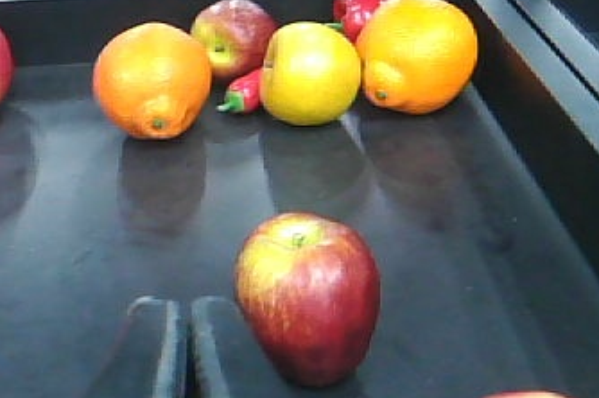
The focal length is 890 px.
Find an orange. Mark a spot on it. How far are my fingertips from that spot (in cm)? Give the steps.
Where the fingertips would meet: pixel (182, 365), depth ≈ 12.0 cm
Orange: pixel (153, 69), depth ≈ 68.4 cm
Forward = object depth − fingertip depth = 68.4 − 12.0 = 56.4 cm
Right of the fingertips ≈ -2.2 cm
Down from the fingertips ≈ -8.9 cm
Straight-line distance = √(forward² + right² + down²) = √(56.4² + (-2.2)² + (-8.9)²) = 57.1 cm
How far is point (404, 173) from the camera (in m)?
0.653
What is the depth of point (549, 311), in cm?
50.6
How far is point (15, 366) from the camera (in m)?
0.500
